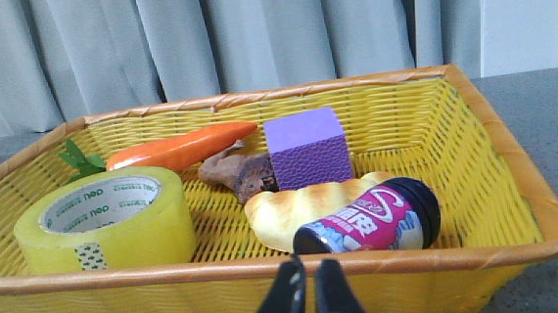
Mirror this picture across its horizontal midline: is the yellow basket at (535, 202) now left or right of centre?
right

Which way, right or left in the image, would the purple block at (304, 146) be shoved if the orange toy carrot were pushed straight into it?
right

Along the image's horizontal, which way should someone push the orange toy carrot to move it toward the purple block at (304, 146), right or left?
right

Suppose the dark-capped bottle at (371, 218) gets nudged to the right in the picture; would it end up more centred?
no

